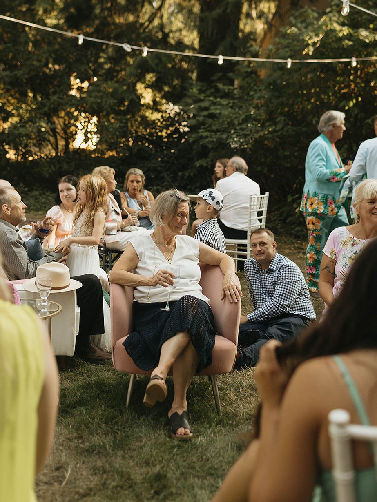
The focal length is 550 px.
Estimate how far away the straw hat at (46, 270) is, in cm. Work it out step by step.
Edges: (22, 283), (81, 283)
Actual span ≈ 33.5 cm
Span in the image = 81 - 22 = 59 px
Distance = focal length × actual span / span in the image = 550 × 33.5 / 59 = 312.3 cm
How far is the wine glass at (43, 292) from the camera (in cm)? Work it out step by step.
Edges: (44, 277), (44, 308)
Actual span ≈ 15.8 cm
Span in the image = 308 - 277 = 31 px
Distance = focal length × actual span / span in the image = 550 × 15.8 / 31 = 280.3 cm
